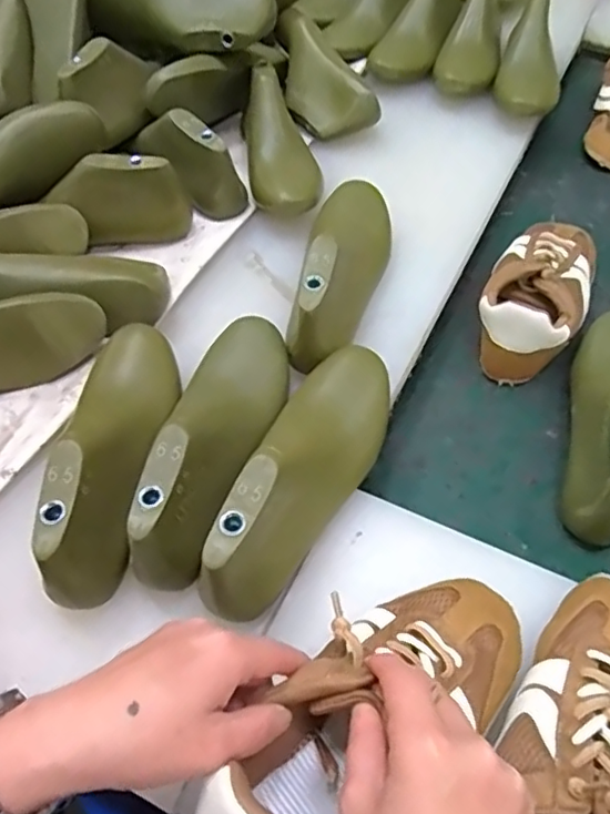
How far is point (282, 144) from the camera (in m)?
0.690
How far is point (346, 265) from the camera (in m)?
0.558
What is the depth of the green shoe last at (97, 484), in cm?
48.3
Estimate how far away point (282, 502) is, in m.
0.438
